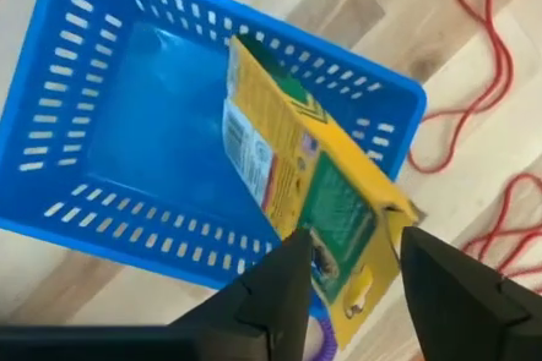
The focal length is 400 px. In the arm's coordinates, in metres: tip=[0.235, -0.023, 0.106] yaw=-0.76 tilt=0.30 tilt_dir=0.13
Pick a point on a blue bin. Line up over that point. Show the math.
Blue bin: pixel (113, 182)
Going straight down, the gripper lands at: (302, 185)
Error right in the picture ≈ -0.099 m
Error up in the picture ≈ 0.005 m
Picture right, in the arm's axes = (cos(yaw), sin(yaw)) = (cos(-0.76), sin(-0.76)) = (0.725, -0.689)
Picture up, in the arm's axes = (-sin(yaw), cos(yaw)) = (0.689, 0.725)
Move = error right × picture right + error up × picture up = -0.099 × (0.725, -0.689) + 0.005 × (0.689, 0.725) = (-0.068, 0.072) m
Target = tip + move = (0.235, -0.023) + (-0.068, 0.072) = (0.167, 0.049) m
Length of the move = √((-0.068)² + 0.072²) = 0.099 m
Lined up already (within 0.02 m)? 0.099 ≥ 0.02, so no
